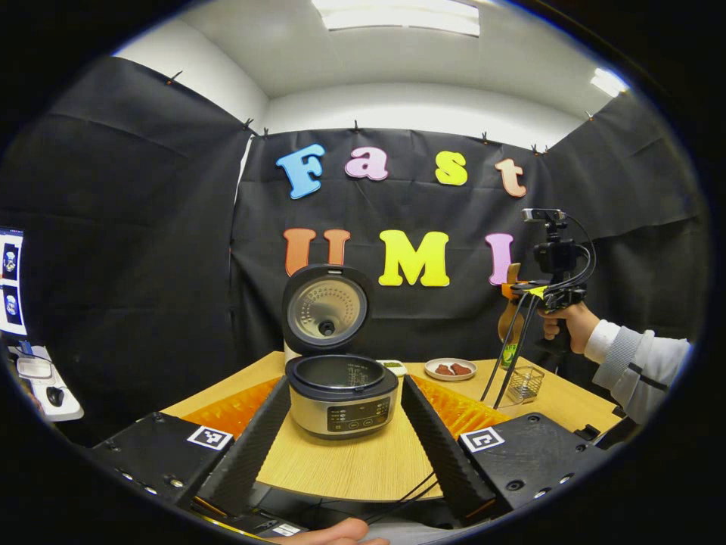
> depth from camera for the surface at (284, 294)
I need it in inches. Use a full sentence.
The surface at (284, 294) sits 22.0 inches from the camera.
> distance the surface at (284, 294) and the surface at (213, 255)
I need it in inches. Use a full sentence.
The segment joining the surface at (284, 294) and the surface at (213, 255) has a length of 29.1 inches.
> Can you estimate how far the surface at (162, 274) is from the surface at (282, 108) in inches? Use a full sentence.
In the real scene, the surface at (282, 108) and the surface at (162, 274) are separated by 68.7 inches, point to point.
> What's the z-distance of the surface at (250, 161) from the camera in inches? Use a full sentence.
The surface at (250, 161) lies at roughly 46.8 inches from the camera.
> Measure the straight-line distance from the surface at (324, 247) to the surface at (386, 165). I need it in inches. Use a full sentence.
The straight-line distance between the surface at (324, 247) and the surface at (386, 165) is 25.1 inches.
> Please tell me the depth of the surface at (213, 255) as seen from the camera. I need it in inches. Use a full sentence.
The depth of the surface at (213, 255) is 40.5 inches.
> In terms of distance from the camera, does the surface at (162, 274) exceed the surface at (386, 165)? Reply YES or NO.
NO
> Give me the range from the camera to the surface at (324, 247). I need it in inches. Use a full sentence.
The surface at (324, 247) has a depth from the camera of 46.4 inches.
